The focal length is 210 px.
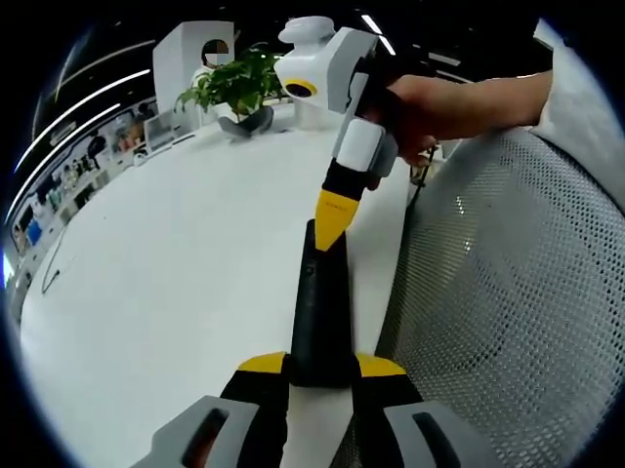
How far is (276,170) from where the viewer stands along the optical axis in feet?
1.082

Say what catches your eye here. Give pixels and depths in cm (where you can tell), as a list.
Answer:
- leafy green plant (232, 86): 43.2 cm
- mesh chair (508, 292)
- long black remote control (320, 312): 13.3 cm
- white table (166, 283): 16.7 cm
- grey pot (244, 122)

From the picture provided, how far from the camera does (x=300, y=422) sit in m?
0.092

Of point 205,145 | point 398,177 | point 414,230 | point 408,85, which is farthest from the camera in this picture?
point 205,145

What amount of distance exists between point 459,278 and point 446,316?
0.030 m

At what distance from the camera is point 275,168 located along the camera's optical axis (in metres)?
0.334

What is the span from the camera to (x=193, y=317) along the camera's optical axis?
0.471 feet

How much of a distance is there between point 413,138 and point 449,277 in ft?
0.375

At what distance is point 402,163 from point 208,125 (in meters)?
1.081

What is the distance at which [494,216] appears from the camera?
0.377 ft

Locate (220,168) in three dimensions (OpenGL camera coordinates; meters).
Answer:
(-0.209, 0.164, -0.360)

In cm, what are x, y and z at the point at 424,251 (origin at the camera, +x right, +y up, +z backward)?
(9.6, -0.2, -18.0)

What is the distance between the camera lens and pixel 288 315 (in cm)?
14.8

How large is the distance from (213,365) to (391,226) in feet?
0.692

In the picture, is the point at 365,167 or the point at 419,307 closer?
the point at 365,167

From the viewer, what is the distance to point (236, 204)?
259 millimetres

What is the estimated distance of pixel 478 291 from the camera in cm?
10.9

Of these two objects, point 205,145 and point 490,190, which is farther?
point 205,145
